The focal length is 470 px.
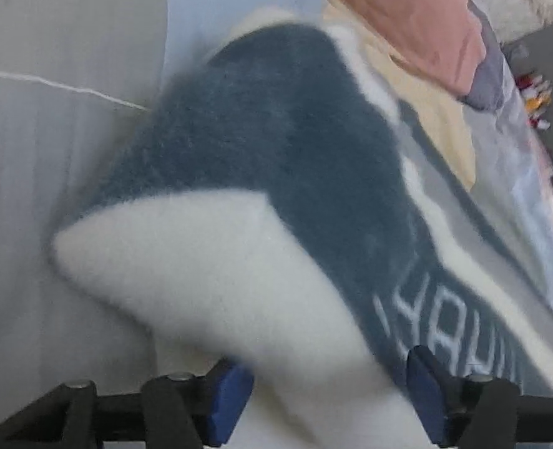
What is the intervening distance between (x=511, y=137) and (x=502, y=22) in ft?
1.452

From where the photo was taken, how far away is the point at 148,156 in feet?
0.467

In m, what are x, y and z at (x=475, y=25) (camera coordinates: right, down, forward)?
(0.231, -0.243, 0.489)

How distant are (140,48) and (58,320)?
0.126 metres

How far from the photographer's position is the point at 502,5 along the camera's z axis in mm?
840

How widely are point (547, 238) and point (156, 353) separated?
63.1 cm

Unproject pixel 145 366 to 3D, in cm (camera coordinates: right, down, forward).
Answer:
(-4.5, 4.7, 14.9)

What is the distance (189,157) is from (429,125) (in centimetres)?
33.7

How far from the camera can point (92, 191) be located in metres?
0.158

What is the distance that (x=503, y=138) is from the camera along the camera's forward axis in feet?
1.911

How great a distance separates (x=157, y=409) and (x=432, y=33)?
462mm

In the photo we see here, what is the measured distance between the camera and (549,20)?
0.891m

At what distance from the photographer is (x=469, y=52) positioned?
48.7 centimetres

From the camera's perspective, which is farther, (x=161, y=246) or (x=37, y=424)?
(x=161, y=246)

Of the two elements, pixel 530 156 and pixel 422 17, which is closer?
pixel 422 17

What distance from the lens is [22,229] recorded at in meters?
0.134

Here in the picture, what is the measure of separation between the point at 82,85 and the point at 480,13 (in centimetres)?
52.4

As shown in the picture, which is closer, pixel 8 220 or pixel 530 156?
pixel 8 220

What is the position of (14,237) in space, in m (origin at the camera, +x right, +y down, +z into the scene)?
(-0.083, 0.003, 0.131)

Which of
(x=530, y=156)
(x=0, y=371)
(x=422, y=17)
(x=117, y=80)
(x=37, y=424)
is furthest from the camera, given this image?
(x=530, y=156)

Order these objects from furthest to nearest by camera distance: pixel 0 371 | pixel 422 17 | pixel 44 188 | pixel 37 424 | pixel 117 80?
1. pixel 422 17
2. pixel 117 80
3. pixel 44 188
4. pixel 0 371
5. pixel 37 424

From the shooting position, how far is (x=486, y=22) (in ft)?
1.755

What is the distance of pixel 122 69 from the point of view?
0.186 metres
